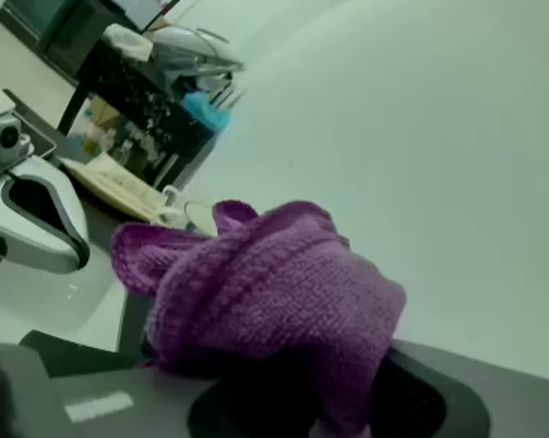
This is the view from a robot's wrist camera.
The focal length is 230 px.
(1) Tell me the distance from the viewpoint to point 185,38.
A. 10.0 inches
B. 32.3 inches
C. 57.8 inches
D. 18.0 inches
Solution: B.
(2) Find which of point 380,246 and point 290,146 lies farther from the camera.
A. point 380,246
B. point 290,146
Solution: B.
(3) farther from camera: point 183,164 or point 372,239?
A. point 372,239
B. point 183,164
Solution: B.
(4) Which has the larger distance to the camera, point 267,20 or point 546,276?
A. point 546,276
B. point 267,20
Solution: B.
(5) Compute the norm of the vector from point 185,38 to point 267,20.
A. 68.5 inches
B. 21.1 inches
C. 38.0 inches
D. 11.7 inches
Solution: C.
